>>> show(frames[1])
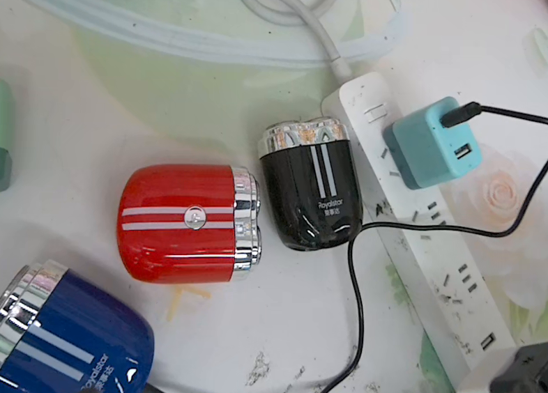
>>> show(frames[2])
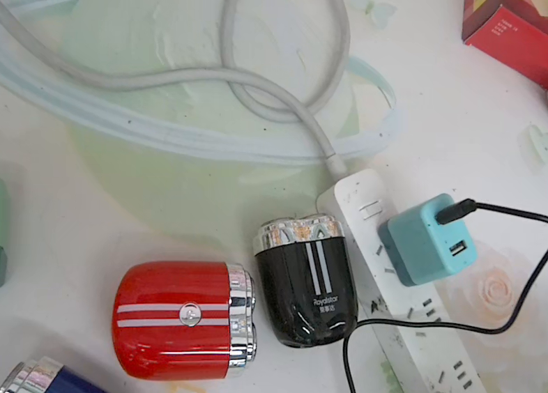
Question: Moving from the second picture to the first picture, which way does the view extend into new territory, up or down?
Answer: down

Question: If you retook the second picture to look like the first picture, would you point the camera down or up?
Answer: down

